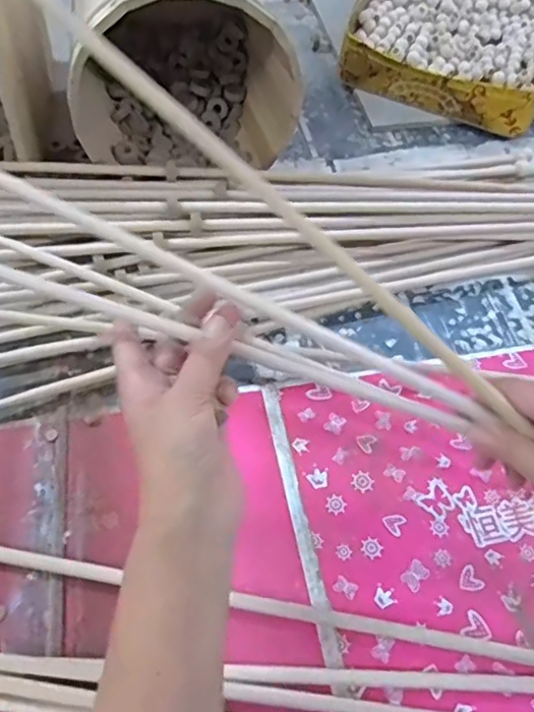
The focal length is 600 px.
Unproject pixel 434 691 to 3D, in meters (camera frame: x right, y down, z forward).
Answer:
(0.118, 0.234, 0.430)

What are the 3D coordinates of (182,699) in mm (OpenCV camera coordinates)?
(-40, 164, 293)

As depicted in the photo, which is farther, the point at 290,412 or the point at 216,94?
the point at 216,94

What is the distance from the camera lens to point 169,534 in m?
0.311

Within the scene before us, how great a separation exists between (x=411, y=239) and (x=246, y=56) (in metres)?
0.304

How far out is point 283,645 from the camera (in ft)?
1.438

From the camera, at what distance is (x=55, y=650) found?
42.6cm

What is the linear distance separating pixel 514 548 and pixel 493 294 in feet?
0.873

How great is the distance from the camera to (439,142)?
30.09 inches

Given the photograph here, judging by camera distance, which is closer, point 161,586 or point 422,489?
point 161,586

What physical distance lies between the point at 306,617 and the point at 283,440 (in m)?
0.145

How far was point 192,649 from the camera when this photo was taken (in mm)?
304

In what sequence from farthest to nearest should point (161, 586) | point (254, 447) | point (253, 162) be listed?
point (253, 162)
point (254, 447)
point (161, 586)

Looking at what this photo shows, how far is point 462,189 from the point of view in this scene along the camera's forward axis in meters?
0.666

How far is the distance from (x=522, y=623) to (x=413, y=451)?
5.96 inches

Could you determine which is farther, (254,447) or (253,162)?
(253,162)

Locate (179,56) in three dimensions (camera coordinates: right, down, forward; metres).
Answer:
(-0.104, -0.358, 0.705)

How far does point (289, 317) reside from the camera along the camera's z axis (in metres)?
0.398

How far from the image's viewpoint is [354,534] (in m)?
0.490

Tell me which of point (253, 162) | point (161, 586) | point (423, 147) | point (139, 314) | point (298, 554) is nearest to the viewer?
point (161, 586)

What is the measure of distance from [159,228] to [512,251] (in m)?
0.377

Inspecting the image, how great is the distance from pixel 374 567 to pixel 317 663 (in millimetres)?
83

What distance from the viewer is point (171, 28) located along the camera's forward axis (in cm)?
69.9
